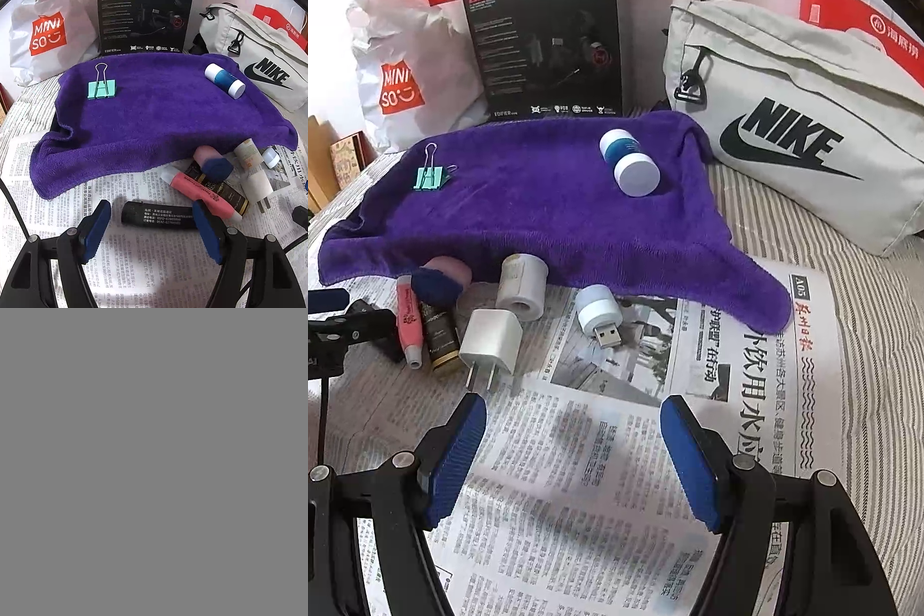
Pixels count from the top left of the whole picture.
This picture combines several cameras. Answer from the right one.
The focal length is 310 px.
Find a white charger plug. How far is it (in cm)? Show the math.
Position in the image: (489, 341)
Edge pixels: (461, 345), (516, 357)
Apparent size = √((516 − 461)² + (357 − 345)²) = 56 px
Real size ≈ 3.0 cm
Depth = focal length × real size ÷ apparent size = 310 × 3.0 ÷ 56 = 16.6 cm
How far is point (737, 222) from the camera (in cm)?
22.3
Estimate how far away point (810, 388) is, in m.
0.136
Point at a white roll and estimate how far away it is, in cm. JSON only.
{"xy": [522, 286], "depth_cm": 17.0}
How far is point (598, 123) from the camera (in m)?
0.282
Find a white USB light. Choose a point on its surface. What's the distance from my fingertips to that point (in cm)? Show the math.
Where the fingertips would meet: at (576, 404), depth ≈ 12.9 cm
White USB light: at (597, 316), depth ≈ 16.5 cm
Ahead = object depth − fingertip depth = 16.5 − 12.9 = 3.6 cm
Right of the fingertips ≈ 1.2 cm
Down from the fingertips ≈ -3.8 cm
Straight-line distance = √(ahead² + right² + down²) = √(3.6² + 1.2² + (-3.8)²) = 5.4 cm
